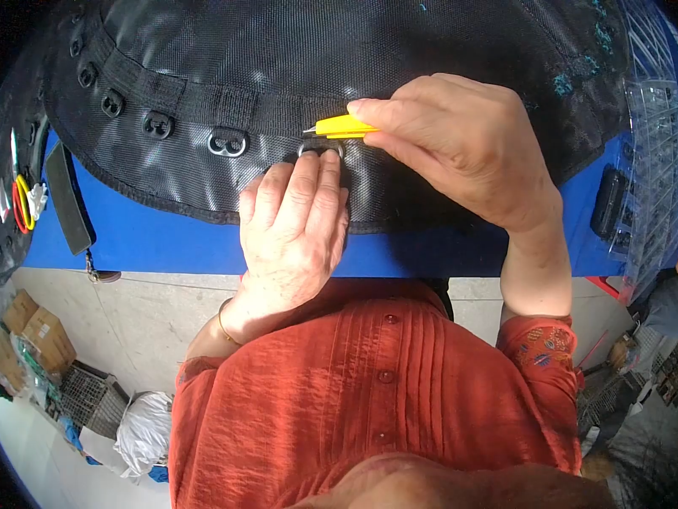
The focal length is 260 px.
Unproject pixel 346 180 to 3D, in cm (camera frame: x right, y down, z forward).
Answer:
(0.6, -6.5, 22.4)

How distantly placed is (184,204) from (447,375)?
0.991ft

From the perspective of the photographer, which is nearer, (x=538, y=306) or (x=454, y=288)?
(x=538, y=306)

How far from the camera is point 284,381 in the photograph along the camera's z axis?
0.631ft

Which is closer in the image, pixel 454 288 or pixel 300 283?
pixel 300 283

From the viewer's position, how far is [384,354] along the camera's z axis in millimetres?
223

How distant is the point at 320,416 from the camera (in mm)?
175

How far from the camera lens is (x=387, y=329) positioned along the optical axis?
239mm

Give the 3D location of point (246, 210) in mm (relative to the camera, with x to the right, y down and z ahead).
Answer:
(-74, -36, 197)

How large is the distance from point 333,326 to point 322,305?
100mm

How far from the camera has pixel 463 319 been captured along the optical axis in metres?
1.25

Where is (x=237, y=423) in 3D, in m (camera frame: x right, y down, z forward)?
(-0.085, 0.134, 0.164)

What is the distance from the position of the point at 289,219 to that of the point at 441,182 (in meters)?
0.11

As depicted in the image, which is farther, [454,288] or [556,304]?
[454,288]

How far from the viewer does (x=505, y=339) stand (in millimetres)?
264

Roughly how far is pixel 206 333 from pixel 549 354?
412 millimetres

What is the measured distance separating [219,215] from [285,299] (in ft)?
0.34

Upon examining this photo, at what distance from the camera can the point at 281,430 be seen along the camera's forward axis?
0.16 m

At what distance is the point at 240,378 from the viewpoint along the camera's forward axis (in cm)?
19.4

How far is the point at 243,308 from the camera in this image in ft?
0.82

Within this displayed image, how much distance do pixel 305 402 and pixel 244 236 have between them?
14.3 centimetres
